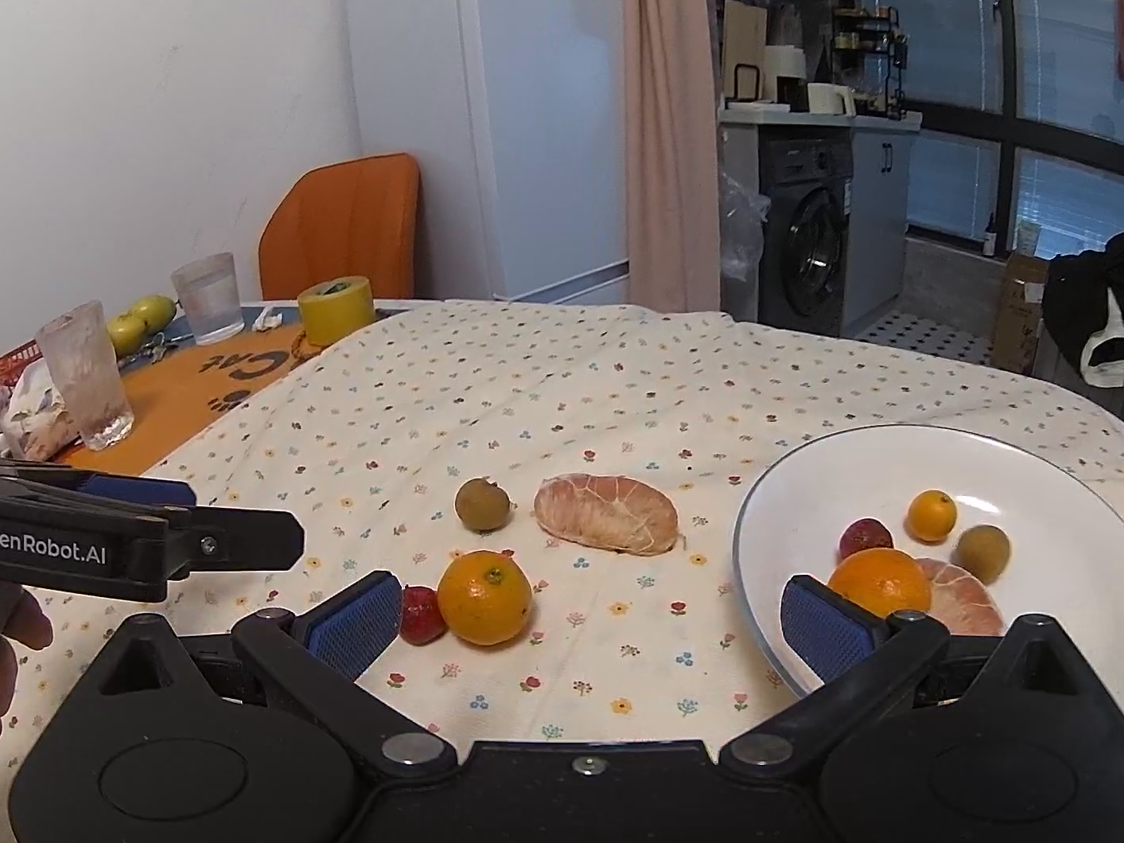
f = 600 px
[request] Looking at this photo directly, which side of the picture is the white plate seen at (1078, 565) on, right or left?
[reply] right
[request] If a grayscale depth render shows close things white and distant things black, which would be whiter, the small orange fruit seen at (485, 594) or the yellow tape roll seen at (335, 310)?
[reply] the small orange fruit
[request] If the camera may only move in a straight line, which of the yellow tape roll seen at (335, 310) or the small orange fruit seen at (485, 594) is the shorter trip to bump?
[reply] the small orange fruit
